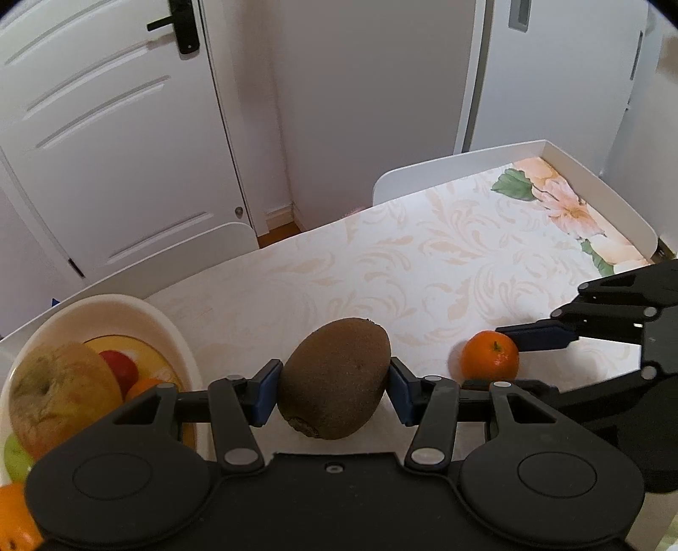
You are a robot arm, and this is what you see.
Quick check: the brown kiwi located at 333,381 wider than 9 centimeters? No
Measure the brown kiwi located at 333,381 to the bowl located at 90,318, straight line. Around 19.4 centimeters
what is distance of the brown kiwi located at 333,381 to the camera Around 12.6 centimeters
